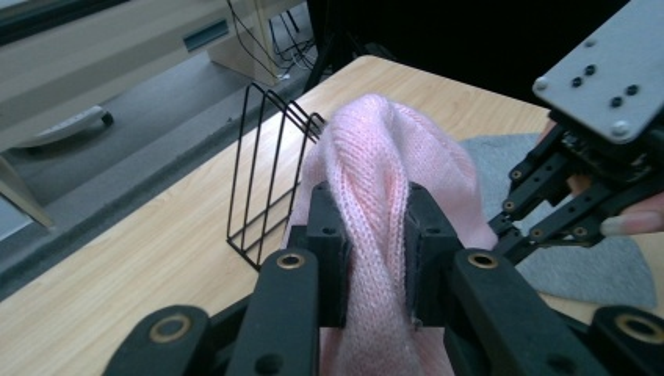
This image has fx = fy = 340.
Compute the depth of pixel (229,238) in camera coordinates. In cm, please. ~42.5 cm.
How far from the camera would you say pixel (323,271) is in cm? ~8.0 cm.
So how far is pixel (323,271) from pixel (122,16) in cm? ~143.5 cm.
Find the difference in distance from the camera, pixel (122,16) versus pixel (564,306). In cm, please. ~82.1 cm.
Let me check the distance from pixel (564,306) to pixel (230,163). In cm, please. ~46.1 cm.
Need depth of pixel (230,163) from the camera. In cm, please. ~52.7 cm.
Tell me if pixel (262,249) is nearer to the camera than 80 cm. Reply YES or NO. YES.
